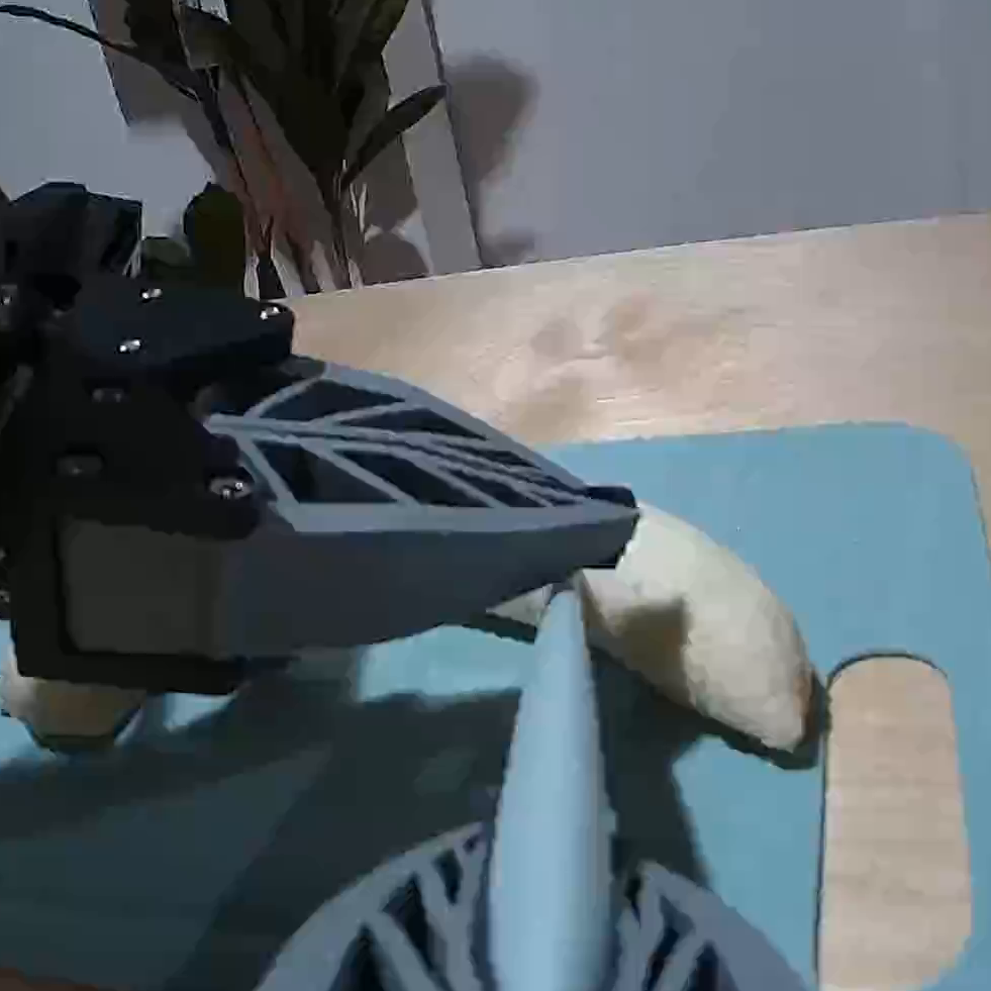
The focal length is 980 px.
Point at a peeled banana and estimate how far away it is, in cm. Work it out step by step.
Pixel: (704, 652)
Endpoints: (666, 694), (752, 569)
Span in pixels = sqrt((752 - 666)**2 + (694 - 569)**2) = 152 px
Real span ~ 2.6 cm
Depth = focal length * real span / span in pixels = 980 * 2.6 / 152 = 16.8 cm
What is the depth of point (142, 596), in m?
0.13
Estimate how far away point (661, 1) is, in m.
1.41
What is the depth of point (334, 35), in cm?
133.5
